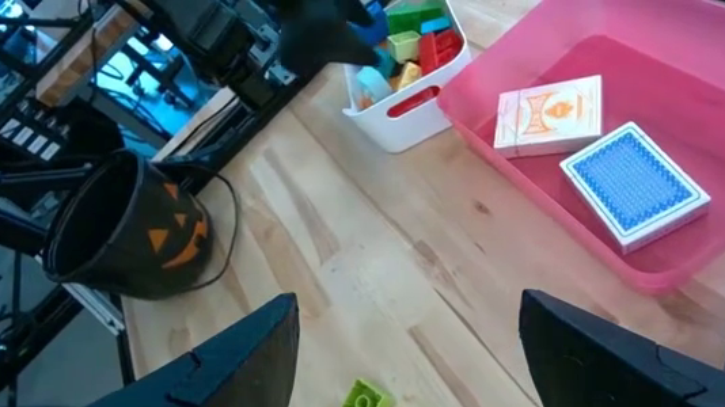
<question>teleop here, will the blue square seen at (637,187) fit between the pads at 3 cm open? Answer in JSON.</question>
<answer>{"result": false}</answer>
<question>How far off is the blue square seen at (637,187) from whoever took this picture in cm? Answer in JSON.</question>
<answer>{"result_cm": 33}</answer>
